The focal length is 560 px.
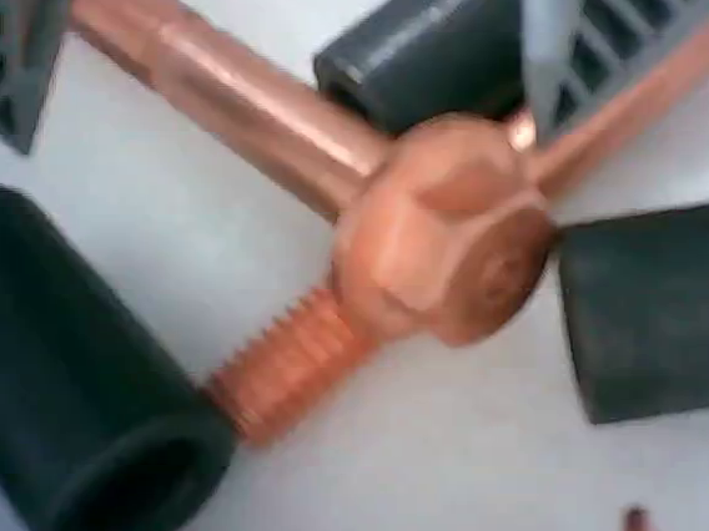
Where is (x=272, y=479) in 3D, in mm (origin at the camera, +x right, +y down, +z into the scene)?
(-24, 62, 164)

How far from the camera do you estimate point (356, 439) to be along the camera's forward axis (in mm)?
160

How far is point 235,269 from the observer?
0.457 ft

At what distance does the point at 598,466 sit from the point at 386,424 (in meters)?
0.061

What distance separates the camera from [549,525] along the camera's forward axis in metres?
0.167

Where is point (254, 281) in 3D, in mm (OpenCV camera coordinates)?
(-25, 4, 140)

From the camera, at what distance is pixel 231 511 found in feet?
0.547

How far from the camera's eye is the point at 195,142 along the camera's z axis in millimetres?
134

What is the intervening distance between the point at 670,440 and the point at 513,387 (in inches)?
1.87

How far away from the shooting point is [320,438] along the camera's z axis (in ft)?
0.523

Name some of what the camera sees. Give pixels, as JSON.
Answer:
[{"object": "top bolt", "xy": [451, 229]}]

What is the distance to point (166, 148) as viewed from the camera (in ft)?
0.438

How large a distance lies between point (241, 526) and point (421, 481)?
0.181ft

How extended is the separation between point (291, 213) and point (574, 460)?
0.344ft

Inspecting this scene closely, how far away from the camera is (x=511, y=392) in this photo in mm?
154
